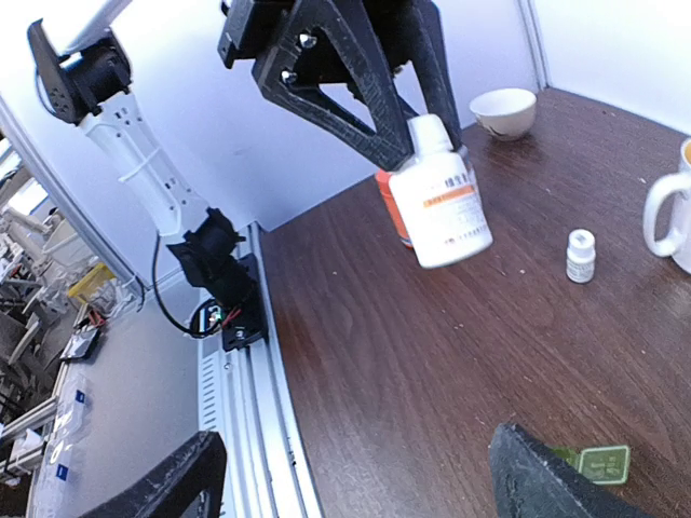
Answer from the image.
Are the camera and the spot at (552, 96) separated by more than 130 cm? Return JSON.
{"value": false}

